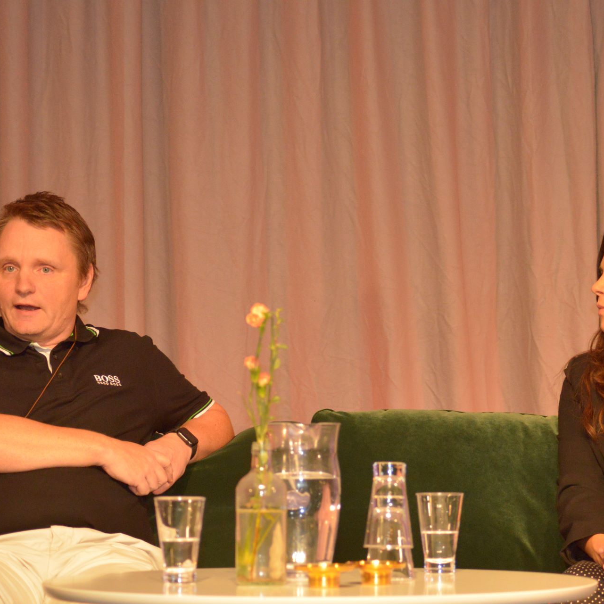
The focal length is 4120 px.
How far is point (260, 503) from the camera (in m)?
6.276
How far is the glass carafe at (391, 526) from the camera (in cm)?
639.6
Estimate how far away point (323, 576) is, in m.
6.236
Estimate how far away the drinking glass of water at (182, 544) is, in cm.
628.3
